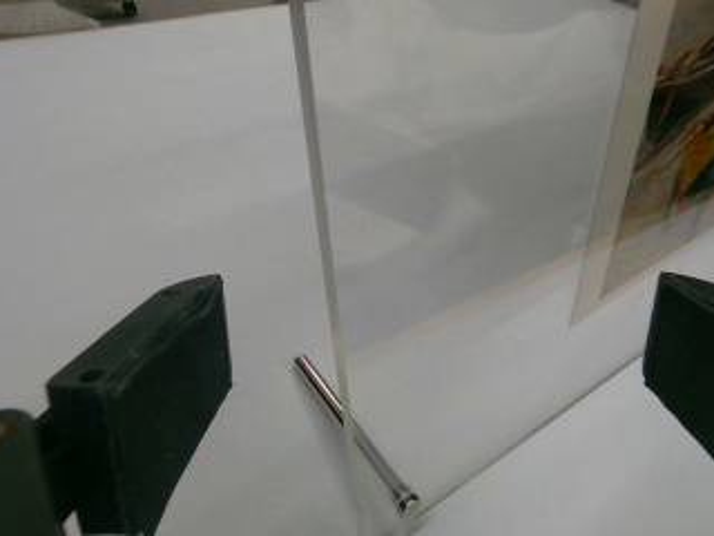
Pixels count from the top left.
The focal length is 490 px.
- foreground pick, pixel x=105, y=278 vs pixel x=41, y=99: pixel x=105, y=278
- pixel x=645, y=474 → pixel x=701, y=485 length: 1.9 centimetres
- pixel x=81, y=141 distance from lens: 27.4 centimetres
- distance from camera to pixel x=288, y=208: 24.5 centimetres
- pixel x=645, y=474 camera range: 15.7 centimetres
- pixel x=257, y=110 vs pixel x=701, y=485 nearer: pixel x=701, y=485
